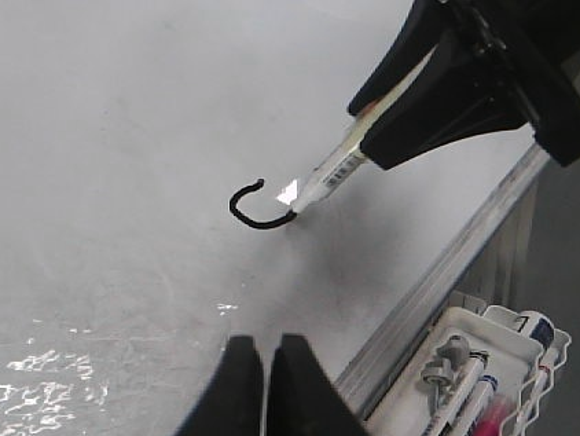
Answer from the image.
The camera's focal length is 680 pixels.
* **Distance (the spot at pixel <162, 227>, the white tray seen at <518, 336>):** 39.2 cm
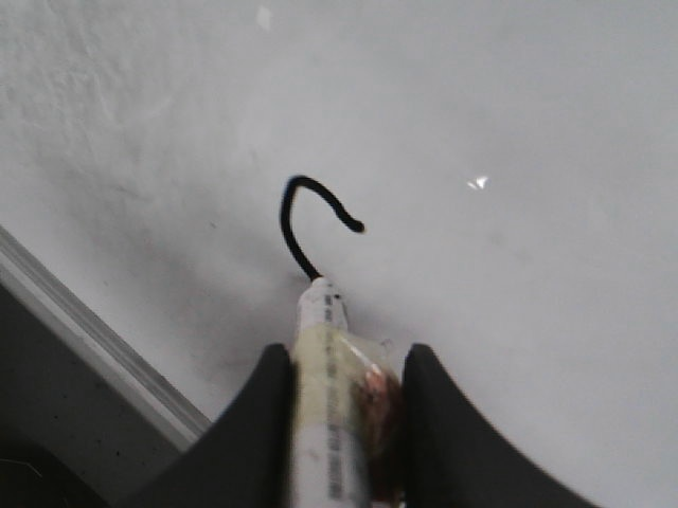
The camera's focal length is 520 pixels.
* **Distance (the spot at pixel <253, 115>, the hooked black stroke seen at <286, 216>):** 3.6 cm
